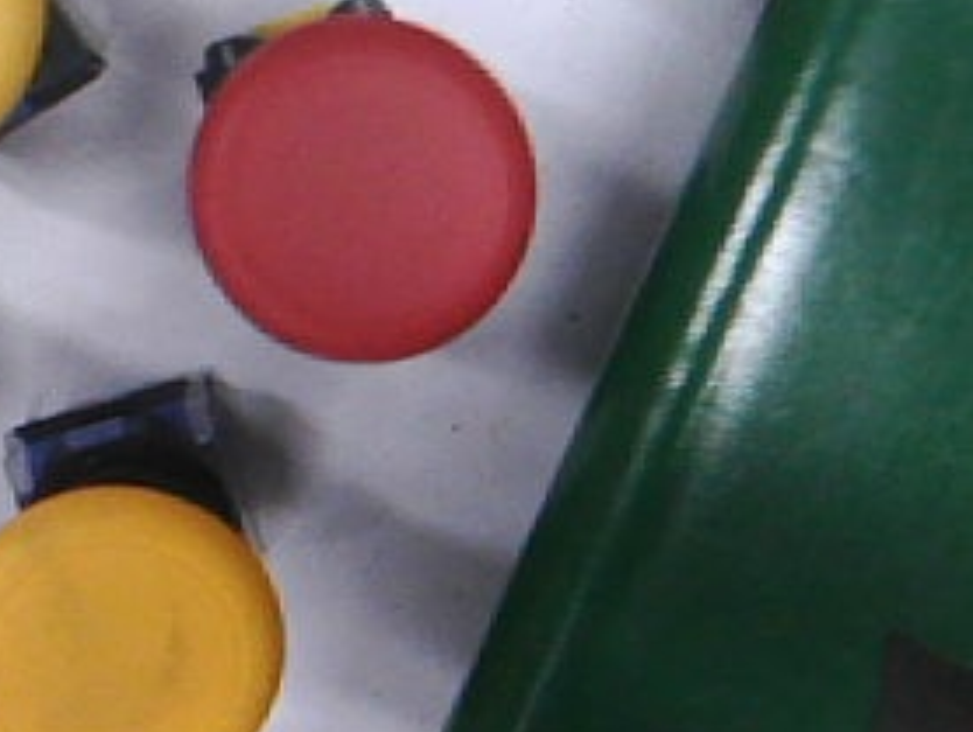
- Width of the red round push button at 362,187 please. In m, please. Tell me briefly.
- Best guess: 0.037 m.
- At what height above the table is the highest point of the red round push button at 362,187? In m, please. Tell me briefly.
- It reaches 0.075 m.
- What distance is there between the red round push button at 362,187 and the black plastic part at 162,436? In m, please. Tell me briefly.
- Just about 0.067 m.
